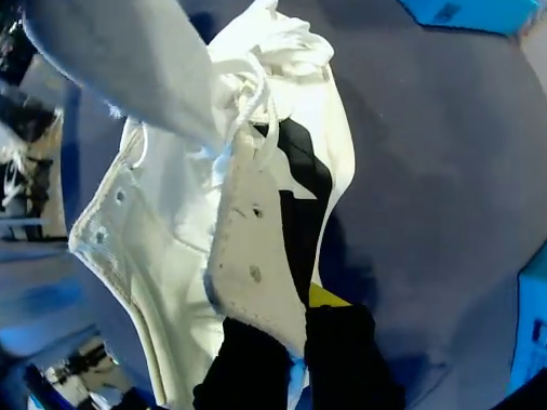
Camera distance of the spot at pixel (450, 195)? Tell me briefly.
19.7cm, roughly.
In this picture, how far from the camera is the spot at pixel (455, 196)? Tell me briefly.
Estimated at 19.6cm.
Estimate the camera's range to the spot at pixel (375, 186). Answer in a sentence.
It's about 21.0cm away.
